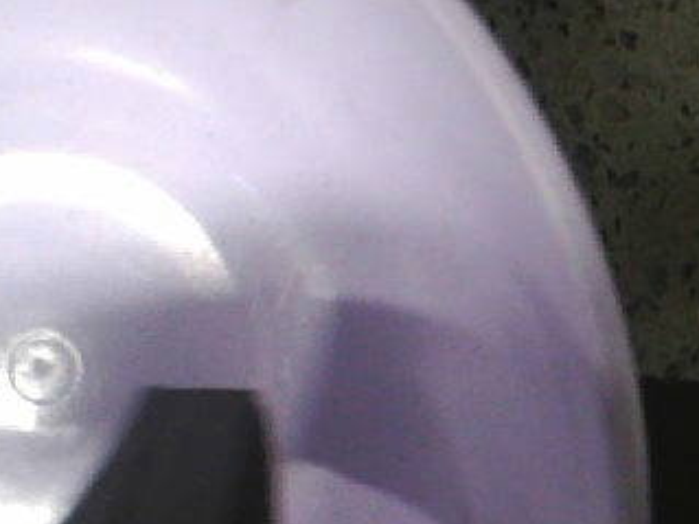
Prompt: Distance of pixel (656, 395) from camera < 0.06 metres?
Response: nope

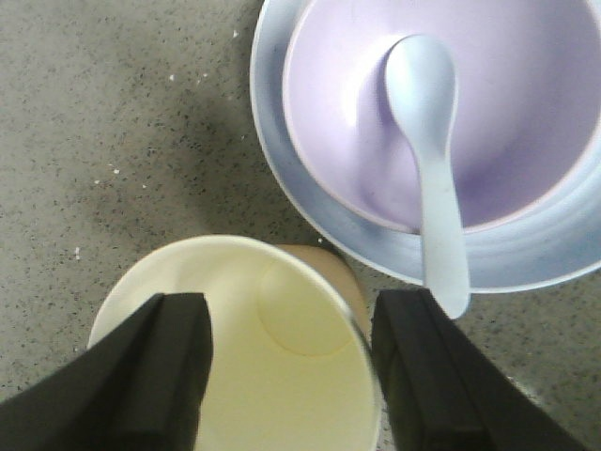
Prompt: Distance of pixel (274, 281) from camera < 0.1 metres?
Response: nope

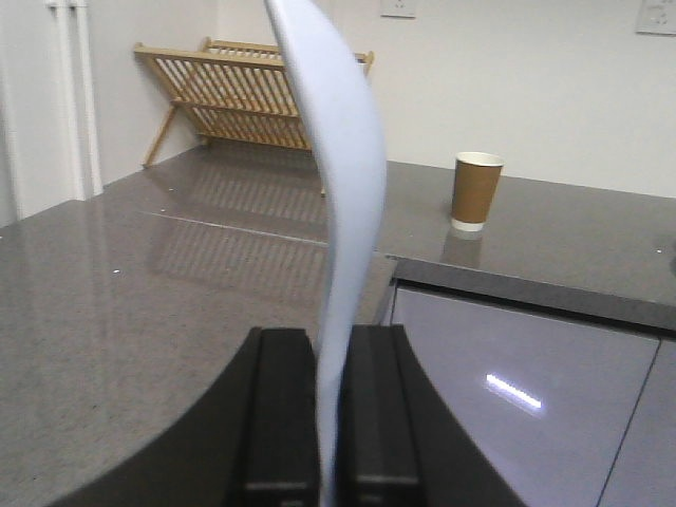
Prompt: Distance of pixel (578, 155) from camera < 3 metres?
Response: yep

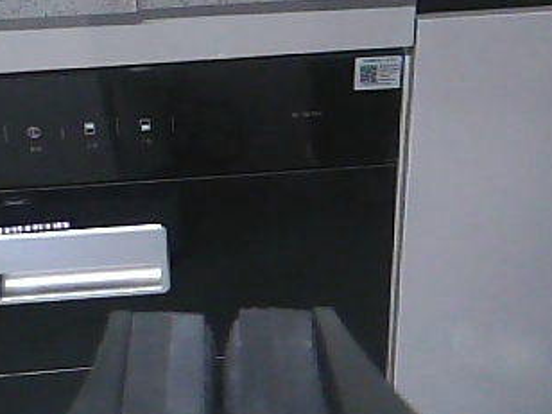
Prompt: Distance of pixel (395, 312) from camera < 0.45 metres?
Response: nope

